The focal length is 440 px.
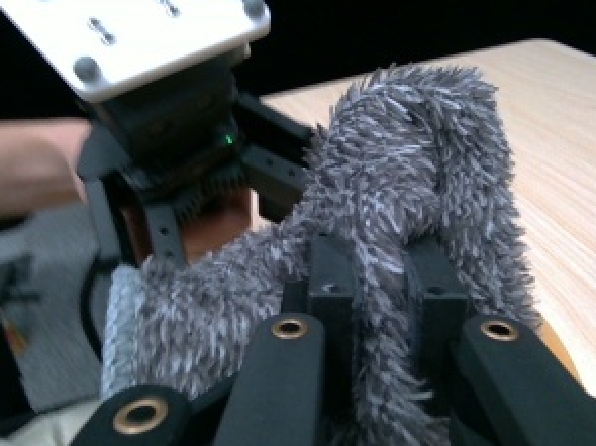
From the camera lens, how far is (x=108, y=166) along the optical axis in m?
0.184

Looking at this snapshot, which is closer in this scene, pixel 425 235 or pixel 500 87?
pixel 425 235

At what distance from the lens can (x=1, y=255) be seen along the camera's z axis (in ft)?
4.721

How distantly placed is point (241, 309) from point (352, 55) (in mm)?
788

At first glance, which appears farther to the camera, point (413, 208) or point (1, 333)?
point (1, 333)

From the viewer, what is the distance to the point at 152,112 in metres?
0.159

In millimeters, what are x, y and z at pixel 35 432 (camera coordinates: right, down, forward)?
(-199, 160, 343)

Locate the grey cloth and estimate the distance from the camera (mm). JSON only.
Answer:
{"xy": [403, 176], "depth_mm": 92}

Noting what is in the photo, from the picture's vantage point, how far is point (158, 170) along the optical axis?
0.184 m

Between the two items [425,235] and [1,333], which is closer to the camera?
[425,235]

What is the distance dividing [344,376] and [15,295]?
1.470 m

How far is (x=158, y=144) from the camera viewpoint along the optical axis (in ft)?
0.573

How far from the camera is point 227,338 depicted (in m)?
0.093

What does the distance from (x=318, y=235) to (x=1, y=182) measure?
0.243 meters

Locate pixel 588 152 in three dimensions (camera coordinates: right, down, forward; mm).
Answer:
(262, -64, 378)

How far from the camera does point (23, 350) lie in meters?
1.135

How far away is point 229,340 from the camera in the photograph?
3.64 inches

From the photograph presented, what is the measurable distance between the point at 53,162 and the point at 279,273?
0.689 feet
